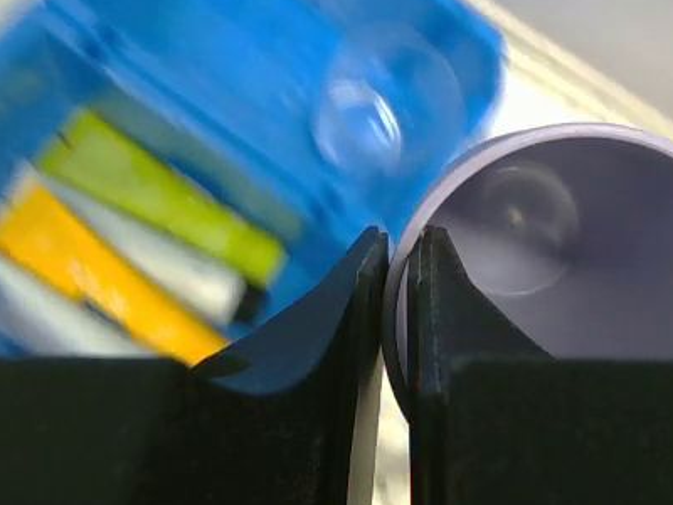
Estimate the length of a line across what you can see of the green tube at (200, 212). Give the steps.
True span ≈ 15.2 cm
Edges: (58, 136), (283, 257)
Span in the image = √((283 - 58)² + (257 - 136)²) = 255 px
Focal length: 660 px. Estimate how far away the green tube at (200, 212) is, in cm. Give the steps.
Distance from the camera = focal length · true span / span in the image = 660 · 15.2 / 255 = 39.3 cm
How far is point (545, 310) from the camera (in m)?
0.18
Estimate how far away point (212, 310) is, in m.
0.39
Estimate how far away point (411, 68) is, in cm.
47.3
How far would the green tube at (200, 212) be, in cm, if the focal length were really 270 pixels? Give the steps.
Distance from the camera = focal length · true span / span in the image = 270 · 15.2 / 255 = 16.1 cm
